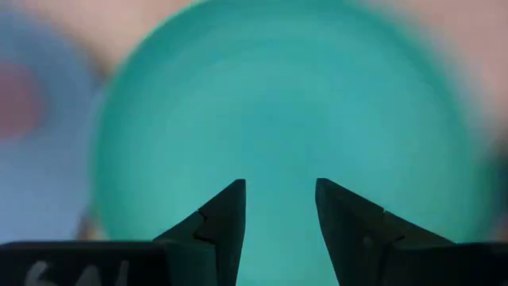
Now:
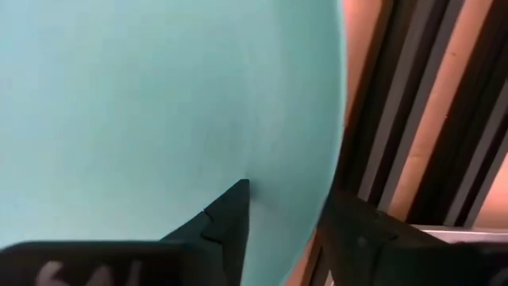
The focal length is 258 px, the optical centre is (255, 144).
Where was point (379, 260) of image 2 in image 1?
on the gripper
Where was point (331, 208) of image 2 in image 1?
on the gripper
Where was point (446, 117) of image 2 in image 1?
out of view
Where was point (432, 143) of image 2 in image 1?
out of view
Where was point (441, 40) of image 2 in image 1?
out of view
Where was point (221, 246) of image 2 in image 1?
on the gripper
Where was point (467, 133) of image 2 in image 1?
out of view
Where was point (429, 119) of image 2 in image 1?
out of view
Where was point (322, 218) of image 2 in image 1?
on the gripper
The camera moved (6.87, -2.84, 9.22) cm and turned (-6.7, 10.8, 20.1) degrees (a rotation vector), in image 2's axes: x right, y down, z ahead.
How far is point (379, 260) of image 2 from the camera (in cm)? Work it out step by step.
In image 1: it moves with the camera, so can't triangulate
Depth: about 5.9 cm
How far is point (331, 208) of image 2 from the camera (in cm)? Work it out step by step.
In image 1: it moves with the camera, so can't triangulate
Depth: about 8.4 cm
